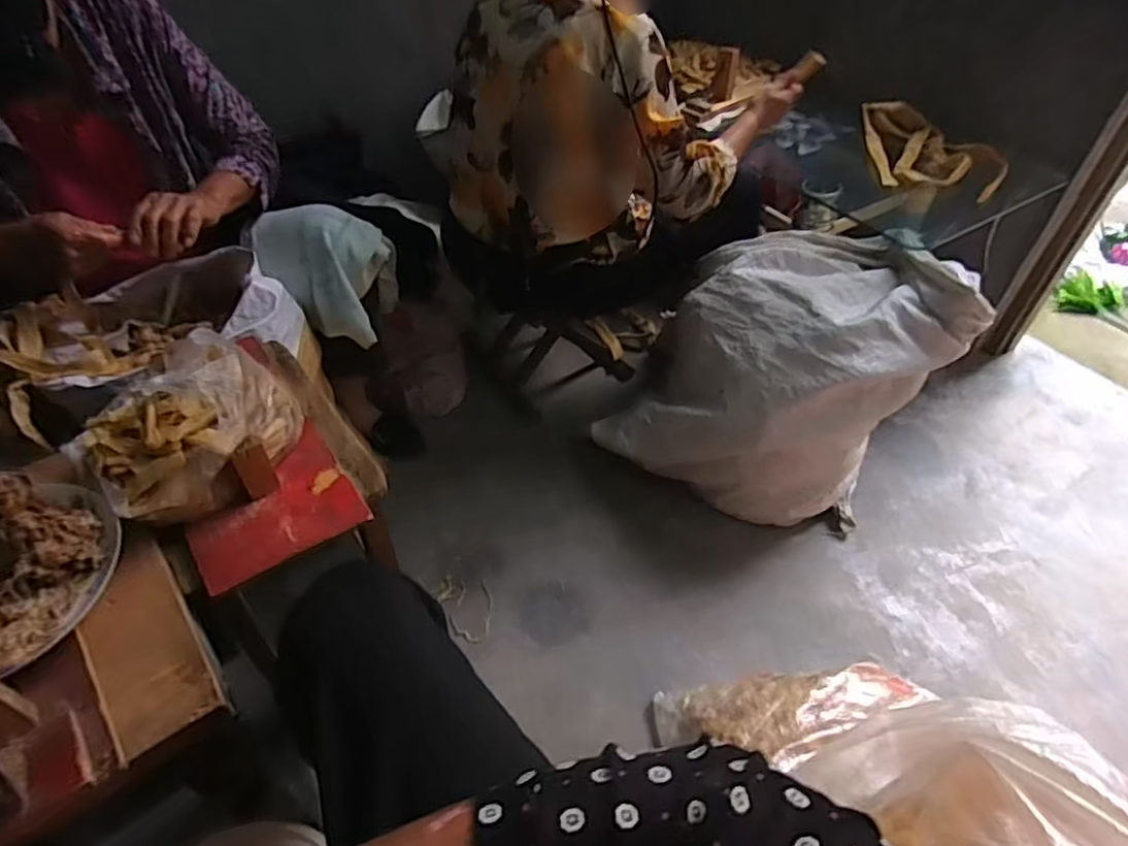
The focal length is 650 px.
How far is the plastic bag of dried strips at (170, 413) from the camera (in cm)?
69.5
